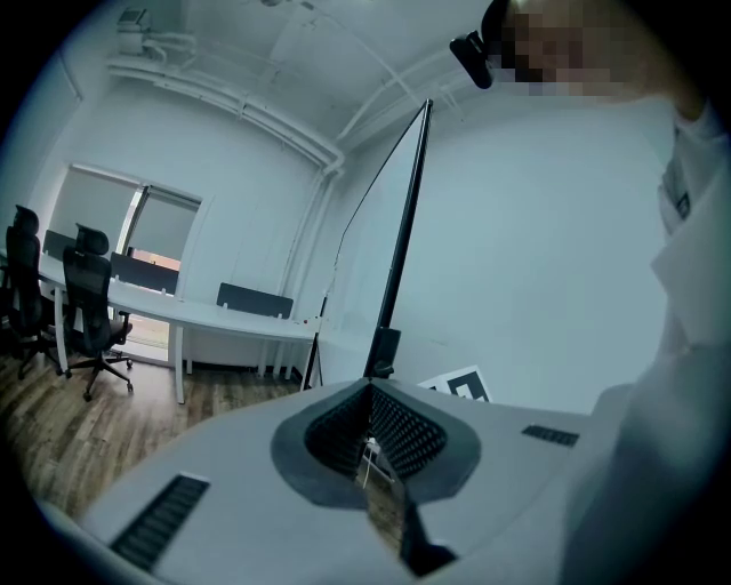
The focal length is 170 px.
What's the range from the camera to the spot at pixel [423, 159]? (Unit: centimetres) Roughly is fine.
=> 27 centimetres
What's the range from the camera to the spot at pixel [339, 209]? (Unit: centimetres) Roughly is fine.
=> 221 centimetres
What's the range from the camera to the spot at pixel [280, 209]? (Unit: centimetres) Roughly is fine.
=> 180 centimetres
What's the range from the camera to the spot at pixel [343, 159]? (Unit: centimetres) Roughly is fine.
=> 175 centimetres
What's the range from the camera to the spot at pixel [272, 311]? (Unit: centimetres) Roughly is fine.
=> 181 centimetres
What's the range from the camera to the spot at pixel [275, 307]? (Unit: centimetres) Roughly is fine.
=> 183 centimetres
